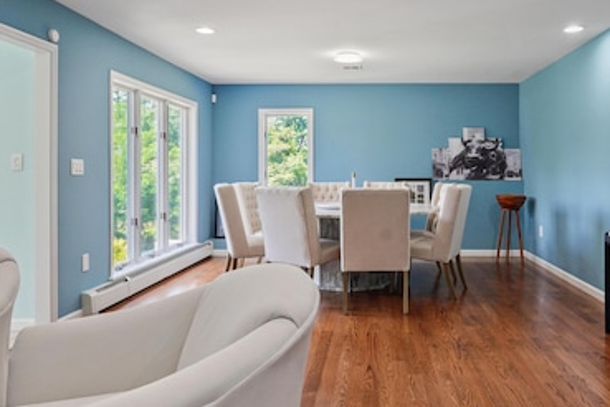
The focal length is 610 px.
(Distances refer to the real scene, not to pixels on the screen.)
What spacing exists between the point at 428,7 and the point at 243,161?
436cm

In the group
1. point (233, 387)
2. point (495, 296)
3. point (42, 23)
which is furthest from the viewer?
point (495, 296)

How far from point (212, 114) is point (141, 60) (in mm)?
2318

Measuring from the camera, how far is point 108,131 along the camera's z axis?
5.32 meters

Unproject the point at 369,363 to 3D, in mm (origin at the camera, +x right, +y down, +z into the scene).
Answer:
(372, 917, 3424)

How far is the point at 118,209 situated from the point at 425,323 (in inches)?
121

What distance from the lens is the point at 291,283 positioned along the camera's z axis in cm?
138

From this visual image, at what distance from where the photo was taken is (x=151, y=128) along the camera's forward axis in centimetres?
666

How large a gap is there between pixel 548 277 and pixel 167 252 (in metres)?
4.14

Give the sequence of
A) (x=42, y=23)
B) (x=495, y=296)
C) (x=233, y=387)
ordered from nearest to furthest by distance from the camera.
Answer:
(x=233, y=387), (x=42, y=23), (x=495, y=296)

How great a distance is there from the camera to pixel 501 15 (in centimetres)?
456

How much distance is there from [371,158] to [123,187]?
11.0 feet

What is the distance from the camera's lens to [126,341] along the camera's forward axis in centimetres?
173

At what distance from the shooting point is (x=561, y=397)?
8.99ft

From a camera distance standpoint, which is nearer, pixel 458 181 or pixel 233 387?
pixel 233 387

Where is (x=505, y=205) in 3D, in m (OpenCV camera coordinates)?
(2.44, 0.03, 7.21)

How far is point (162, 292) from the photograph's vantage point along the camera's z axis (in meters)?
5.81

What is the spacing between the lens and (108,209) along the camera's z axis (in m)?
5.32

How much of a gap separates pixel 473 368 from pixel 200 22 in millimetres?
3412

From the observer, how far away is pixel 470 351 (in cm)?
357

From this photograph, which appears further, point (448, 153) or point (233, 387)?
point (448, 153)

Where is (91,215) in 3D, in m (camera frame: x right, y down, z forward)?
(-1.67, 0.11, 5.04)

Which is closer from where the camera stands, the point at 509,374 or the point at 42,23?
the point at 509,374
